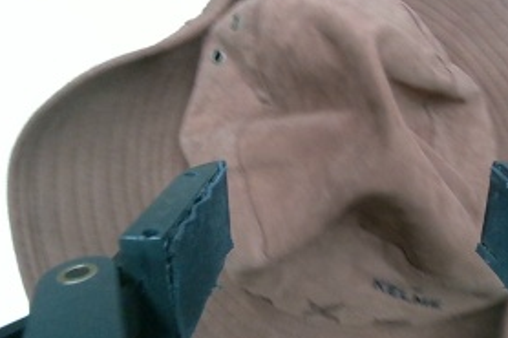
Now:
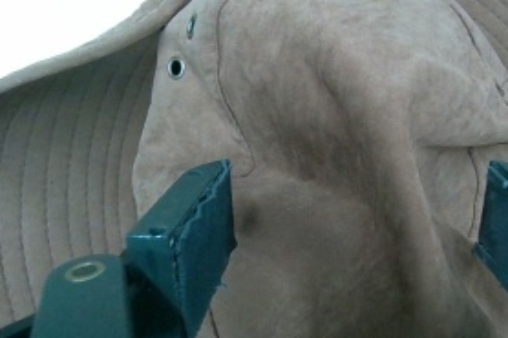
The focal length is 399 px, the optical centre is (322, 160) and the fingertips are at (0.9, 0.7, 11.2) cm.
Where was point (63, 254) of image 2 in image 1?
[121, 207]
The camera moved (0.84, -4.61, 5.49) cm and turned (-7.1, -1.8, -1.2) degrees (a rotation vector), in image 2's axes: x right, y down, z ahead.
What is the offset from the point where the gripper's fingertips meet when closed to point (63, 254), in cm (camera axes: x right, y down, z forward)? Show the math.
Match in image 1: (121, 207)
Lens distortion: small
With the camera's turn undone = (121, 207) rotated by (7.1, 1.8, 1.2) degrees = (137, 153)
Disparity in y = 153 − 254 = -101 px
Pixels from centre = 153 − 160 = -7 px
Depth = (focal length × move down − pixels from centre × move ahead) ÷ disparity = (399 × (-4.61) − (-7) × 5.49) ÷ (-101) = (-1839.39 − (-38.43)) ÷ (-101) = -1800.96 ÷ (-101) = 17.8 cm
Right of the camera ≈ -11.7 cm
Down from the camera ≈ 4.3 cm
Offset = (right, down, depth) − fingertips = (-11.7, 4.3, 17.8) − (0.9, 0.7, 11.2) = (-12.6, 3.6, 6.6) cm
Between the fingers? no
